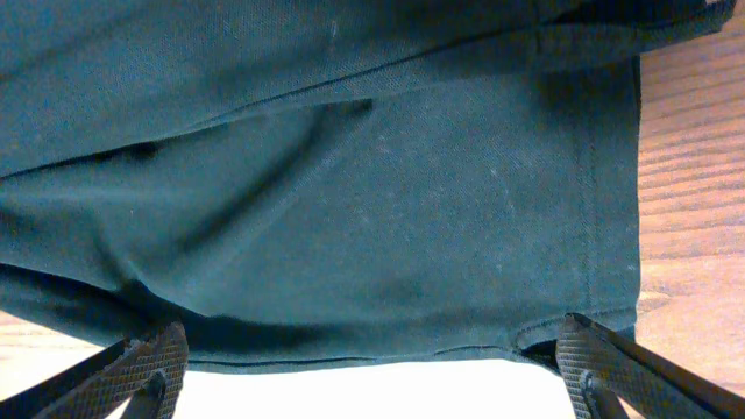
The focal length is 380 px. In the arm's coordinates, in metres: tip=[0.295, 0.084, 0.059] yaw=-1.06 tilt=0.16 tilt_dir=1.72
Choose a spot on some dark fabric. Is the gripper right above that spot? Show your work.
Dark fabric: at (319, 176)
Where the gripper would land: (394, 230)
Gap right in the image: about -0.031 m
Gap up in the image: about 0.023 m
Image right, in the arm's axes = (cos(yaw), sin(yaw)) = (cos(-1.06), sin(-1.06)) = (0.489, -0.872)
Image up, in the arm's axes = (-sin(yaw), cos(yaw)) = (0.872, 0.489)
Move = gap right * image right + gap up * image up = -0.031 * (0.489, -0.872) + 0.023 * (0.872, 0.489) = (0.005, 0.038) m
New position = tip + move = (0.295, 0.084) + (0.005, 0.038) = (0.300, 0.122) m
Distance to move = sqrt(0.005^2 + 0.038^2) = 0.038 m
Lined up (within 0.02 m)? 0.038 >= 0.02, so no
